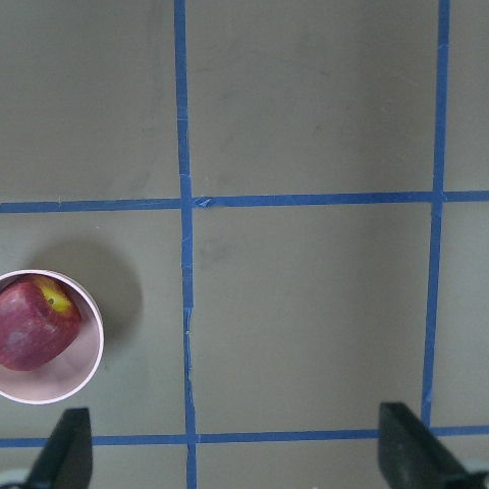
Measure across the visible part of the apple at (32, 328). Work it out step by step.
Actual size ≈ 7.5 cm
Opposite edges: (5, 288), (52, 359)
Size in pixels = √((52 − 5)² + (359 − 288)²) = 85 px
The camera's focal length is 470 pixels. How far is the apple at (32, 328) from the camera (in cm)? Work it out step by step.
Distance = focal length × actual size / size in pixels = 470 × 7.5 / 85 = 41.5 cm
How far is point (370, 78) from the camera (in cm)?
43.1
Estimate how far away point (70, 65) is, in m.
0.427
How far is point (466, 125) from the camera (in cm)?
43.7
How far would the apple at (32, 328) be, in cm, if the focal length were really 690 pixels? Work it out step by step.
Distance = focal length × actual size / size in pixels = 690 × 7.5 / 85 = 60.9 cm
